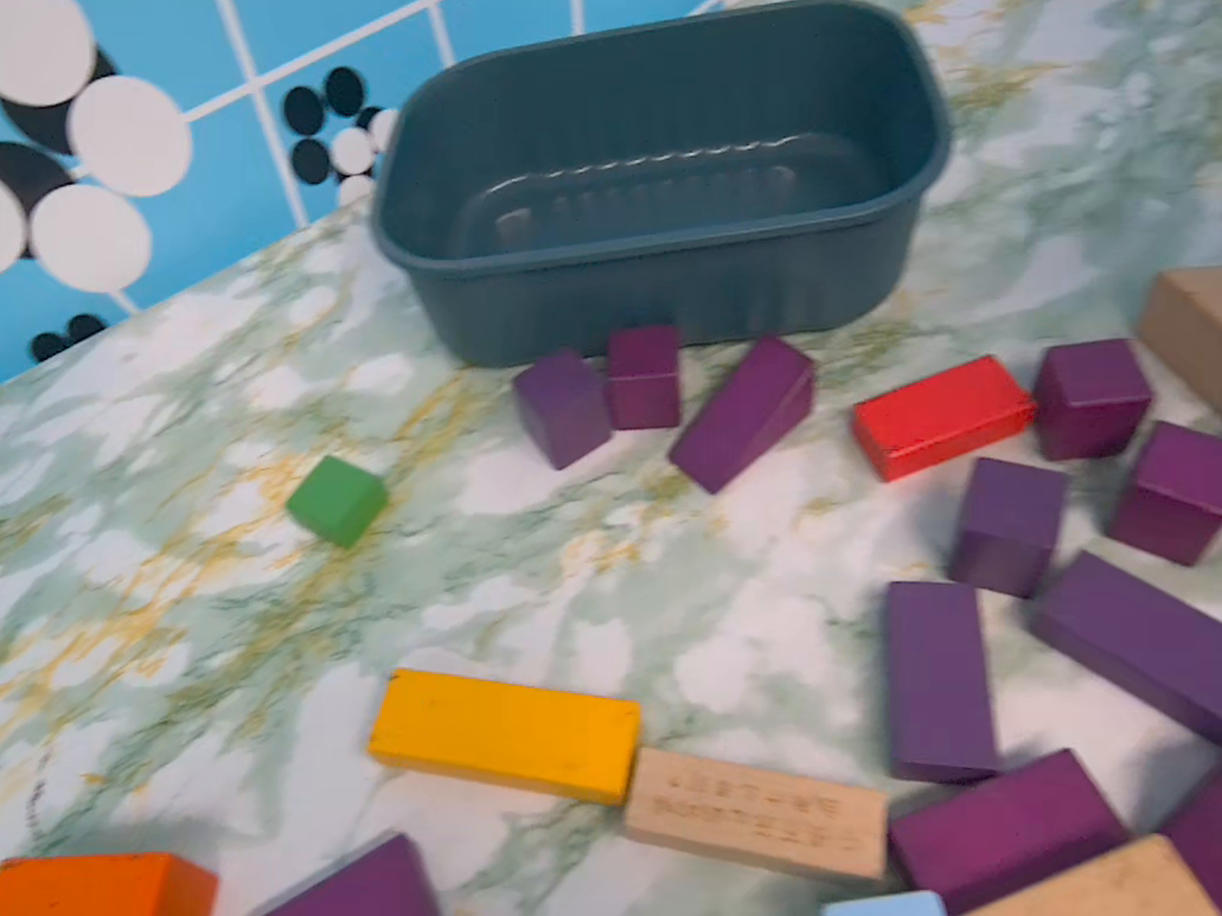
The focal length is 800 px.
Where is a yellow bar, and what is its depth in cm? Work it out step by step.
Position in the image: (482, 731)
Endpoints: (379, 713), (634, 755)
Size in the image = √((634 - 379)² + (755 - 713)²) = 258 px
Physical size ≈ 8.9 cm
Depth = focal length × physical size / size in the image = 800 × 8.9 / 258 = 27.6 cm
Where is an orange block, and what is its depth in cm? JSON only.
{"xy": [112, 914], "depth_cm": 23.7}
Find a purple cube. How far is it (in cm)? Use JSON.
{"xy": [1012, 504], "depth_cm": 26.4}
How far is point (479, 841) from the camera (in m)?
0.261
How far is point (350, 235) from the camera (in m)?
0.459
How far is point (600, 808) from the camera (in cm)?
26.1
